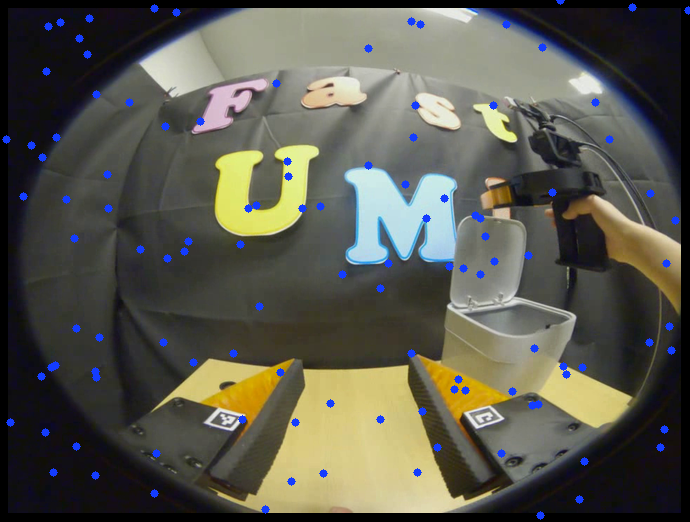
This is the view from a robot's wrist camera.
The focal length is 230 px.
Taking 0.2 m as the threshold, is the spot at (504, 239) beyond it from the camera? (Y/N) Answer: Y
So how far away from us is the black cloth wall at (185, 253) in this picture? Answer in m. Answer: roughly 0.63 m
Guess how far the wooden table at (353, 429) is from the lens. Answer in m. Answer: roughly 0.38 m
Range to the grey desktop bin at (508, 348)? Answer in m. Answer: roughly 0.25 m
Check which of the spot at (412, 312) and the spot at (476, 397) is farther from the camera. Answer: the spot at (412, 312)
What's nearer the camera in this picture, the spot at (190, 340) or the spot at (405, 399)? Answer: the spot at (405, 399)
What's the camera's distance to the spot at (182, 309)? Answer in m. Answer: roughly 0.64 m
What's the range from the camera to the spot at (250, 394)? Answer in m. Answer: roughly 0.09 m
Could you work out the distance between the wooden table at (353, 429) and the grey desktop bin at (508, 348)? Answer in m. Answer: roughly 0.39 m
